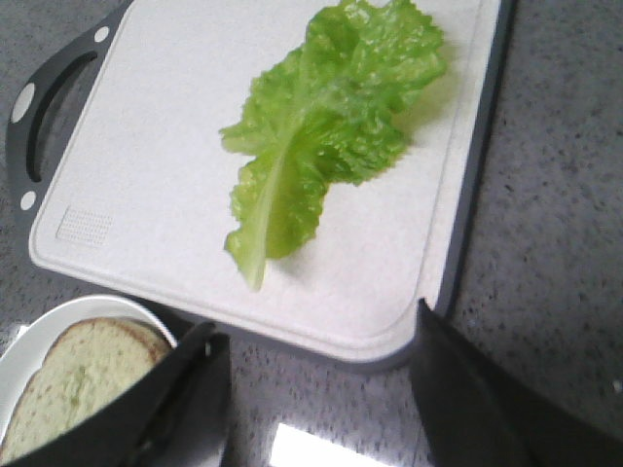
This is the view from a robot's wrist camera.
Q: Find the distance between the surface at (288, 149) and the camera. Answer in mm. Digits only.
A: 252
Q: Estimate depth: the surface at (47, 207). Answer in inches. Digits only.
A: 13.9
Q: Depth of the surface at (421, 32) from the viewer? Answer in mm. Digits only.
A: 234
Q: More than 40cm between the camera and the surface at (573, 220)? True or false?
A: False.
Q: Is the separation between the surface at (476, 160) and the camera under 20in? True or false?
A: True.
